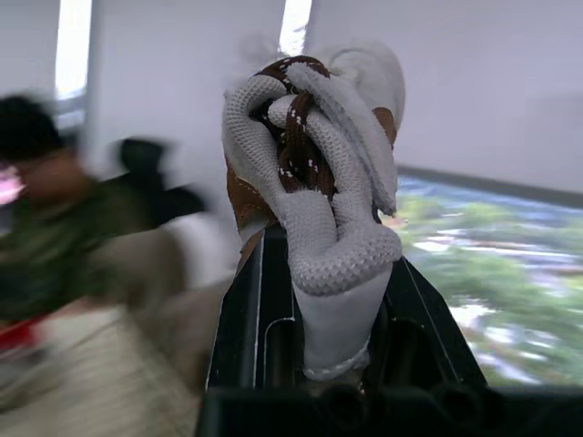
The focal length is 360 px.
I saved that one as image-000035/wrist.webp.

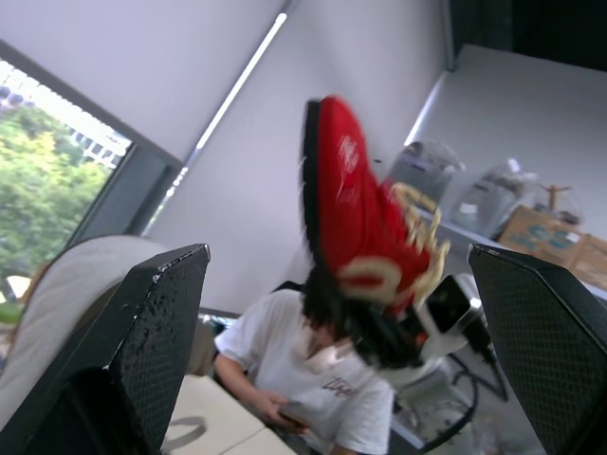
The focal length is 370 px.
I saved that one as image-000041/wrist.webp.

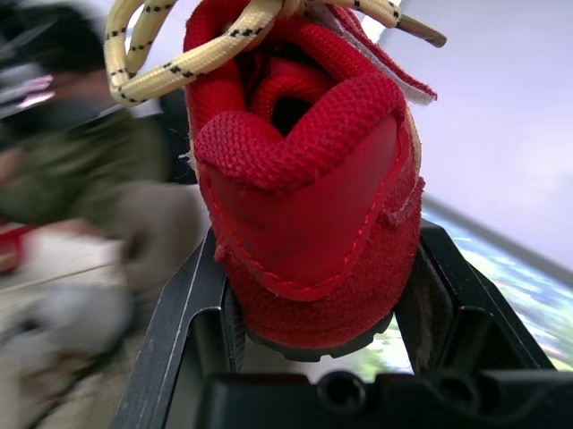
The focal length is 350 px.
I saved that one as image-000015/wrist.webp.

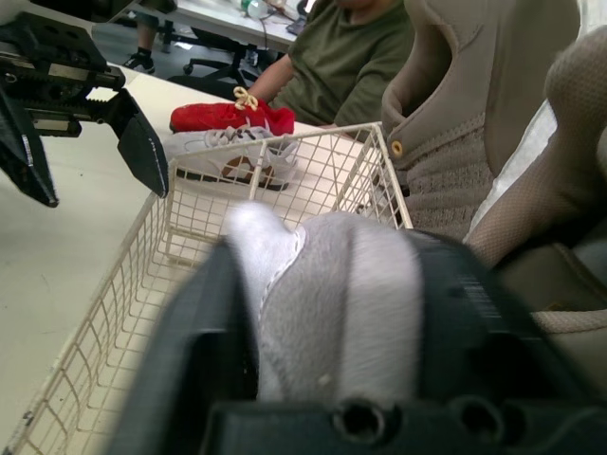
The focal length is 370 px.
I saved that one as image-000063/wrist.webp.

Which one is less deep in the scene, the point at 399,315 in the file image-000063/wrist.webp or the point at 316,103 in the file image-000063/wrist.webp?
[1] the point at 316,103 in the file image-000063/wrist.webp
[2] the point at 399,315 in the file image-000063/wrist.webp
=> [2] the point at 399,315 in the file image-000063/wrist.webp
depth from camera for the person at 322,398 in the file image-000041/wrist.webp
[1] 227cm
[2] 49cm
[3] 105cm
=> [3] 105cm
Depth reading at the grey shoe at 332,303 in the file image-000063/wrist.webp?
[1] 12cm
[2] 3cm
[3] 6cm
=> [3] 6cm
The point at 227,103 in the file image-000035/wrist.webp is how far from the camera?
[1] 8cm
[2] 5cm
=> [1] 8cm
